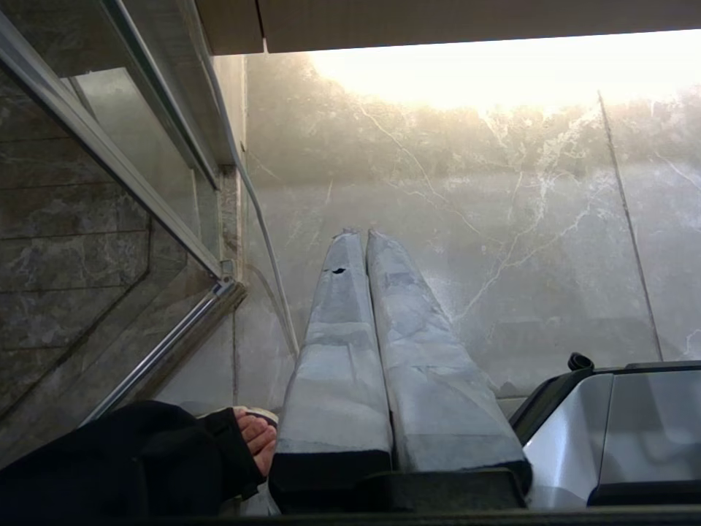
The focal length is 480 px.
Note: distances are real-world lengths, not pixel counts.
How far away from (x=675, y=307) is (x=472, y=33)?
50.2 cm

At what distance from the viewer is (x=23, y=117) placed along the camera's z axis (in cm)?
74.7

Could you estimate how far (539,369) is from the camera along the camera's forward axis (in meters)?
0.68

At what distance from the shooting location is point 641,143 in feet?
2.57

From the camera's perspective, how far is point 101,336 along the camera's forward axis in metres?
0.64

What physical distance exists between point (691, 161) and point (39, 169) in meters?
1.03

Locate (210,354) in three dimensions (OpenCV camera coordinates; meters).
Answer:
(-0.202, 0.133, 0.670)

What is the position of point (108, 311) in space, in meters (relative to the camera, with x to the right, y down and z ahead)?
(-0.348, 0.070, 0.657)

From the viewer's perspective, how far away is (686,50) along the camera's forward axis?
833 mm

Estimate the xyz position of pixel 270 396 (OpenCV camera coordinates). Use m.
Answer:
(-0.113, 0.188, 0.657)

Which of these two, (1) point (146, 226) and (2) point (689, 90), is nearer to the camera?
(1) point (146, 226)

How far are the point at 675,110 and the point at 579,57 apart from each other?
17.6 centimetres

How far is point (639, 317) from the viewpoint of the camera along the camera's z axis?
707mm

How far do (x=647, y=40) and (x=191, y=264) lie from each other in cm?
81.2

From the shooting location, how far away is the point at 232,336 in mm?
679

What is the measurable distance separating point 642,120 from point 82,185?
2.964ft

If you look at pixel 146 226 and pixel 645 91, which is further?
pixel 645 91

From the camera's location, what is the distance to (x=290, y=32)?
0.52 m

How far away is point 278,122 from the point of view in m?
0.78

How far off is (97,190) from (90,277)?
143 mm
